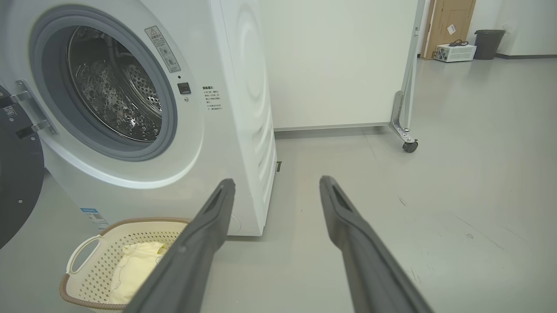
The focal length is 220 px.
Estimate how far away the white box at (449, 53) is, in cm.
240.9
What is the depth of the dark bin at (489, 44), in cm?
241.1
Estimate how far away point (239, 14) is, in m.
0.452
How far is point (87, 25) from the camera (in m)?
0.367
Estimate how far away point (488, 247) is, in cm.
54.7
